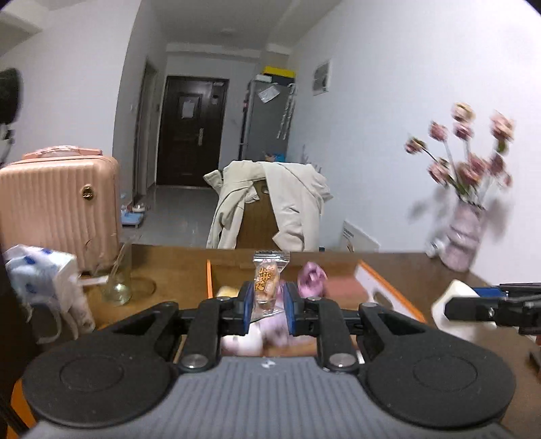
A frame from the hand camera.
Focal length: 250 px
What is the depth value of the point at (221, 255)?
approximately 63.2 centimeters
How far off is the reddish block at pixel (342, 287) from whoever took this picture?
approximately 49.3 centimeters
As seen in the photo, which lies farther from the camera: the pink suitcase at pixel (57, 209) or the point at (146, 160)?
the point at (146, 160)
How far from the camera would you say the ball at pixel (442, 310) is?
approximately 15.3 centimeters
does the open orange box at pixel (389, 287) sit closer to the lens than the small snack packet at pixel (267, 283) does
no
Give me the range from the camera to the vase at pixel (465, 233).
approximately 66.5 centimeters
